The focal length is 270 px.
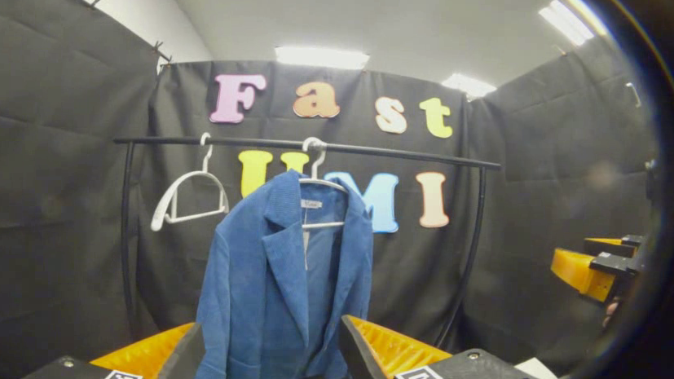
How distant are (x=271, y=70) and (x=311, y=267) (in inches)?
46.51

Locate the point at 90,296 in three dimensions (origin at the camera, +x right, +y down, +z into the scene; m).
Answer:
(-0.901, 0.490, 0.575)

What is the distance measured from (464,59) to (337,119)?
2.44 meters

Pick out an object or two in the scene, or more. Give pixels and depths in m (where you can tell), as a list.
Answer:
- blue jacket [282, 293]: 0.405 m
- black rail [298, 145]: 0.528 m
- empty white hanger [192, 199]

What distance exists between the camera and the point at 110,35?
26.27 inches

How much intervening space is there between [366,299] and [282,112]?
1030mm

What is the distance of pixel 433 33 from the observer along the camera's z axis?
86.09 inches

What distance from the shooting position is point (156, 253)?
95.7 cm

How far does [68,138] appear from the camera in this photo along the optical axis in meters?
0.55

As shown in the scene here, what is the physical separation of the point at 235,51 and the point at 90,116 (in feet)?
9.24

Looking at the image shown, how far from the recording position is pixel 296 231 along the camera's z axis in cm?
42.8

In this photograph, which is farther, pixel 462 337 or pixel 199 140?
pixel 462 337

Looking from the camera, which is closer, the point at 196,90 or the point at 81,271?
the point at 81,271

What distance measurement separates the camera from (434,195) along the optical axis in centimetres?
119.2

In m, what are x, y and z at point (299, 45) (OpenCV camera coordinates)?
(-0.343, -2.034, 2.765)

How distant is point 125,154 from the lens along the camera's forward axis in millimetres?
879

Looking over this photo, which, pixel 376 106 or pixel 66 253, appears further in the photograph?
pixel 376 106

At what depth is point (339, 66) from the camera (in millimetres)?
1316
